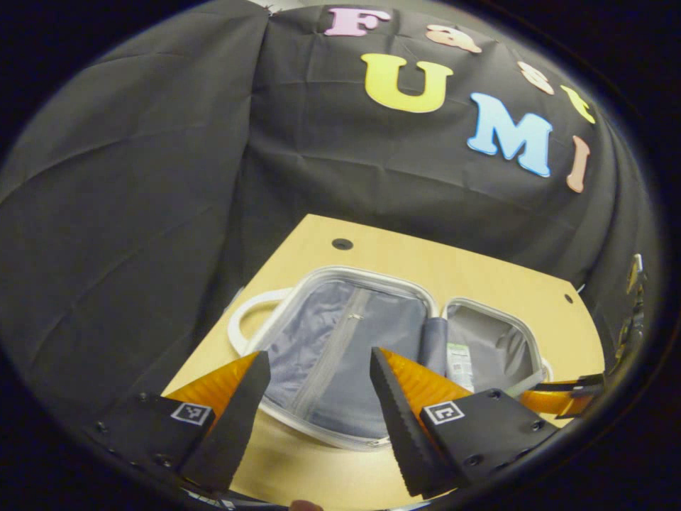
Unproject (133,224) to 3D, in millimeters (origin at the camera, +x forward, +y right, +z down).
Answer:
(489, -648, -121)

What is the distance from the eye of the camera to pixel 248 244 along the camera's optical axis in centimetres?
115.0

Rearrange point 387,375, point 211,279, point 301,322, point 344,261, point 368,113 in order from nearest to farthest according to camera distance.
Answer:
point 387,375 → point 301,322 → point 344,261 → point 368,113 → point 211,279

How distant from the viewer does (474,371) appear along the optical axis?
297 mm

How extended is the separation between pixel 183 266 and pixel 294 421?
0.85m

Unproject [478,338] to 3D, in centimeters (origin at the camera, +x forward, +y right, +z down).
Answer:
(36.6, 28.2, 18.4)

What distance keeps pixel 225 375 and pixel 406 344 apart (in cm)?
29.6

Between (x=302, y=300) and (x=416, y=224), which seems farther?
(x=416, y=224)

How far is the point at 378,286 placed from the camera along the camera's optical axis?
41.9 centimetres

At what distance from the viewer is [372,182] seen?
0.86m

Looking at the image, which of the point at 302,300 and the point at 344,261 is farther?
the point at 344,261

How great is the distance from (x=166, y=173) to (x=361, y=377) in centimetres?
86.8

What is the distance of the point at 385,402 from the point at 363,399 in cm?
18.8

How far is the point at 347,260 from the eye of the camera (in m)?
0.57

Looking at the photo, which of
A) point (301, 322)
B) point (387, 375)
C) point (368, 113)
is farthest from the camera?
point (368, 113)

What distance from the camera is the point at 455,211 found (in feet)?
2.73

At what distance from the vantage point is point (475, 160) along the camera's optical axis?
28.24 inches

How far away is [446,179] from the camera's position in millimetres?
786

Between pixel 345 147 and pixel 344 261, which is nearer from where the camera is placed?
pixel 344 261

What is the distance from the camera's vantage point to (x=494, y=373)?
0.955 ft

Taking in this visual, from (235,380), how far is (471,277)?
65.2 centimetres

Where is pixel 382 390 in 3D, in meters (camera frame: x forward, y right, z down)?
(0.104, 0.026, 0.084)

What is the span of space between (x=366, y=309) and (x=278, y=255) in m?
0.29
